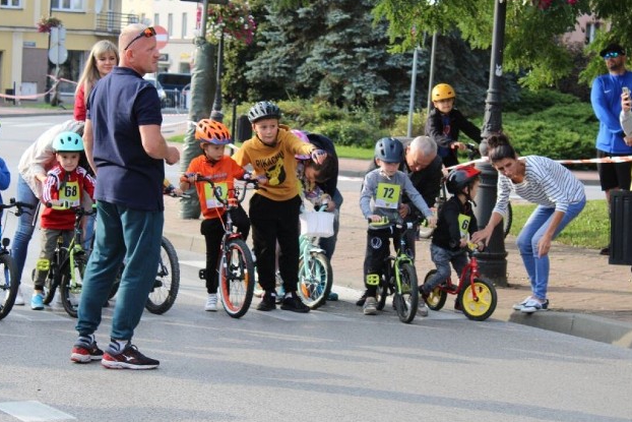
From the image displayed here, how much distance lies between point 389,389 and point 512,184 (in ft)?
10.8

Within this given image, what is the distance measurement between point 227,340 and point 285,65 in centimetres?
3099

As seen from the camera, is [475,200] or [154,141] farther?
[475,200]

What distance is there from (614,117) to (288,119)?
23.2 m

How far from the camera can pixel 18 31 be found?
68246 millimetres

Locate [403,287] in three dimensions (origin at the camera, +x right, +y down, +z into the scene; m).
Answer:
(0.65, 0.56, 10.15)

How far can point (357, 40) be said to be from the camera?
125 ft

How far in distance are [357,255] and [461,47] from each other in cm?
2606

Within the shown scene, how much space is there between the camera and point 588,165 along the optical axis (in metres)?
30.0

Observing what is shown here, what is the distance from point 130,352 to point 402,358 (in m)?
1.77

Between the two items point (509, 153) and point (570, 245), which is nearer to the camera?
point (509, 153)

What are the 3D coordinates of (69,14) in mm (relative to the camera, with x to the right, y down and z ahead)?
(-12505, -9952, 69911)

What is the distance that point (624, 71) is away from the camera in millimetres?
13221

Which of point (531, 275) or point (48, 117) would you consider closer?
point (531, 275)

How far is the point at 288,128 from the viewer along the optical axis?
1059cm

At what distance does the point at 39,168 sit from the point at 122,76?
2.37 metres

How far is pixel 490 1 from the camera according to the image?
1550cm

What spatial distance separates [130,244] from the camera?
7910mm

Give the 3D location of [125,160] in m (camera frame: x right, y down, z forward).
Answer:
(-1.08, -0.29, 7.79)

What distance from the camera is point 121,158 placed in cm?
779

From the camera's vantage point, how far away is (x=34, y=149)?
1003 centimetres

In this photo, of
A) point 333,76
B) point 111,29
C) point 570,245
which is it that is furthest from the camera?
point 111,29

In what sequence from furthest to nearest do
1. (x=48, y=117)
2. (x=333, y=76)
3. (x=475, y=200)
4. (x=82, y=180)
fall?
(x=48, y=117)
(x=333, y=76)
(x=475, y=200)
(x=82, y=180)
